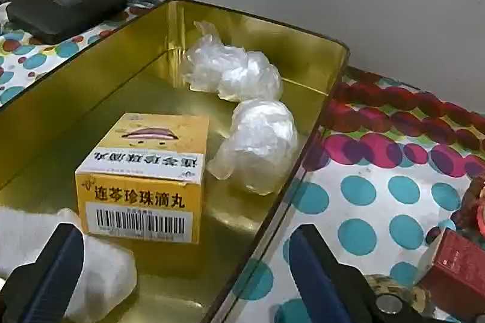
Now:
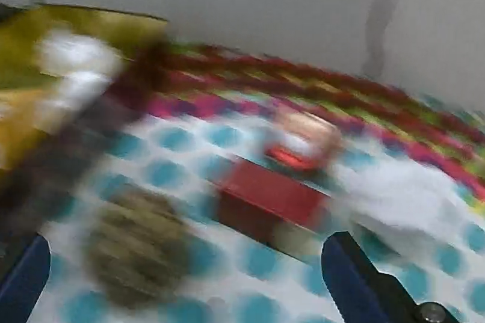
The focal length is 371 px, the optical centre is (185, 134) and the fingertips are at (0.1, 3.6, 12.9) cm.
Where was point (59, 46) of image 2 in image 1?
[209, 57]
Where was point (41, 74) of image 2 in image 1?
[183, 89]
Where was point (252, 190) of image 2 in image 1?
[460, 267]
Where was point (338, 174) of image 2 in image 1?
out of view
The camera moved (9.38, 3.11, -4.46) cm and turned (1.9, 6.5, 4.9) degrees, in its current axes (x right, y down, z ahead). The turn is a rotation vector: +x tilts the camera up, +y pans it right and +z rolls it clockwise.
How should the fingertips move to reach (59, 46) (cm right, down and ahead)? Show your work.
Same point in image 1: (209, 57)
Lens distortion: too large to triangulate
Depth ≈ 30.2 cm
Right of the camera ≈ -10.9 cm
Down from the camera ≈ -7.6 cm
Offset = (right, down, depth) − fingertips = (-10.9, -7.6, 30.2) − (0.1, 3.6, 12.9) = (-11.0, -11.2, 17.3) cm
Would the fingertips close on that exact spot? no
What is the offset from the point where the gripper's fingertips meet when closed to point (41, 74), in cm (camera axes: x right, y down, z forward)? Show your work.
Same point in image 1: (183, 89)
Lens distortion: too large to triangulate
Depth ≈ 33.1 cm
Right of the camera ≈ -13.6 cm
Down from the camera ≈ -5.7 cm
Offset = (right, down, depth) − fingertips = (-13.6, -5.7, 33.1) − (0.1, 3.6, 12.9) = (-13.7, -9.3, 20.2) cm
Would the fingertips close on that exact spot? no
